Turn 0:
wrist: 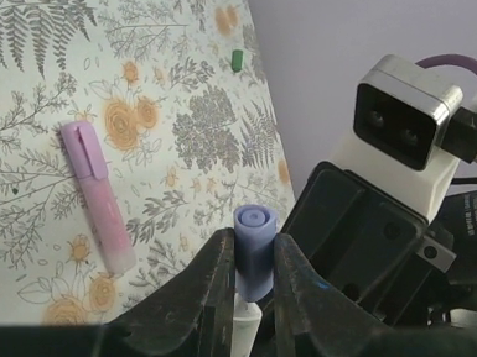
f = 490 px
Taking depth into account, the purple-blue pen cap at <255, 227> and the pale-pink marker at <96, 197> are 251 mm apart.
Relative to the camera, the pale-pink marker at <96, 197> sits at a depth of 359 mm.
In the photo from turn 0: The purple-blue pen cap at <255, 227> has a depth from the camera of 133 mm.
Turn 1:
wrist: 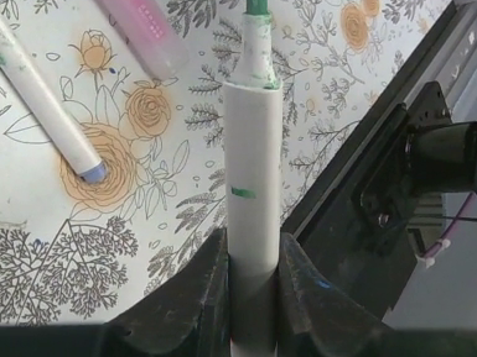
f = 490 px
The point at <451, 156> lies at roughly 400 mm from the camera.
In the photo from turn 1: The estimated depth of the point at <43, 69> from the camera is 218 mm.
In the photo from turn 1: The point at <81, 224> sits 226 mm from the camera.
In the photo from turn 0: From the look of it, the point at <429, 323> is 315 mm from the camera.
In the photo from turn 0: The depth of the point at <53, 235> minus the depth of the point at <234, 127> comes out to -282 mm.
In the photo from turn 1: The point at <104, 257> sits 234 mm from the camera.
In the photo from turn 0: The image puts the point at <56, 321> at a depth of 322 mm.
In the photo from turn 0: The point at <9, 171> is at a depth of 311 mm.
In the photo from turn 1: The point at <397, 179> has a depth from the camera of 424 mm.
